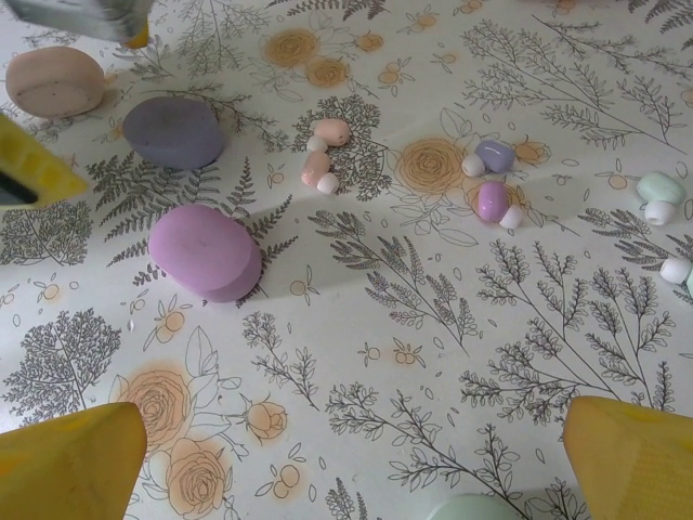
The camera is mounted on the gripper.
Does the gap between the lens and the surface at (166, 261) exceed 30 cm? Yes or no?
no

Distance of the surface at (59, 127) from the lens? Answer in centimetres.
30 cm

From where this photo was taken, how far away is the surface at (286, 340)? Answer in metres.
0.21 m

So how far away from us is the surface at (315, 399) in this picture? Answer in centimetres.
19 cm

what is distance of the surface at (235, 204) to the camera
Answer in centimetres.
25 cm

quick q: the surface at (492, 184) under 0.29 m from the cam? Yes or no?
yes

